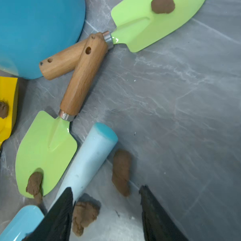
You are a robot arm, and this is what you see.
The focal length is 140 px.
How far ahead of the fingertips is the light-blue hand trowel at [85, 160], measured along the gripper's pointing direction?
2.9 cm
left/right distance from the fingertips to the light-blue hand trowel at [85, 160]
Left: 2.1 cm
